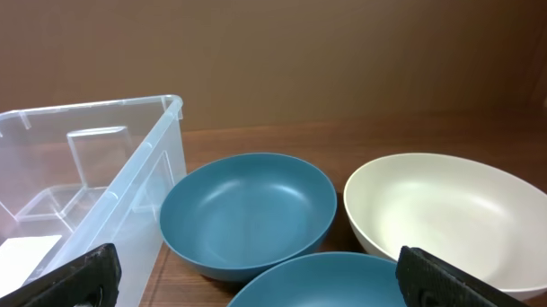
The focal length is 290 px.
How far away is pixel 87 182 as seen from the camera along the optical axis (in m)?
0.452

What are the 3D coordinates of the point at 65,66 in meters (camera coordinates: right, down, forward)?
(-0.411, -0.171, 0.558)

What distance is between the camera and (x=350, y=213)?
1.006 feet

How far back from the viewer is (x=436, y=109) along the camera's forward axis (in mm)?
612

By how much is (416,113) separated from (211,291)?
1.731 ft

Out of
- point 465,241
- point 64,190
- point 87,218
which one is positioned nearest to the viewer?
point 87,218

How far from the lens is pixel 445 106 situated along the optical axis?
2.000 ft

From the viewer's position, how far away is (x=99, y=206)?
19.8 cm

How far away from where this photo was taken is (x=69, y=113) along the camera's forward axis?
414 millimetres

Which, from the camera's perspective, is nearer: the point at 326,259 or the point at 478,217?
the point at 326,259

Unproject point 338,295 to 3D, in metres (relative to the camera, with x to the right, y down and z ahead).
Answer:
(0.056, 0.124, 0.254)

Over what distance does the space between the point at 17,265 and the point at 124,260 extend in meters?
0.199

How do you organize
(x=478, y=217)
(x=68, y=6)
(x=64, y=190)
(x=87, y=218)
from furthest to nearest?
(x=68, y=6), (x=64, y=190), (x=478, y=217), (x=87, y=218)

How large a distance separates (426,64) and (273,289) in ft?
1.714

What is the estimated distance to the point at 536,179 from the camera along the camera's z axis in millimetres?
394

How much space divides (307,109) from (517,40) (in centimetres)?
40.4

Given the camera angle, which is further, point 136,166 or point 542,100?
point 542,100

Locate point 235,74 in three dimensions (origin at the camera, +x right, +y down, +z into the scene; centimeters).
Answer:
(-7.4, -15.6, 57.0)

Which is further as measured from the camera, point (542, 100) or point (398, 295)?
point (542, 100)

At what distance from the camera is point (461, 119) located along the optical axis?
0.564 metres

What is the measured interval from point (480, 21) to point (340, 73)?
0.845 ft

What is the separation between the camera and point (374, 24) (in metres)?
0.528

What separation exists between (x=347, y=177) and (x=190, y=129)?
1.177 feet
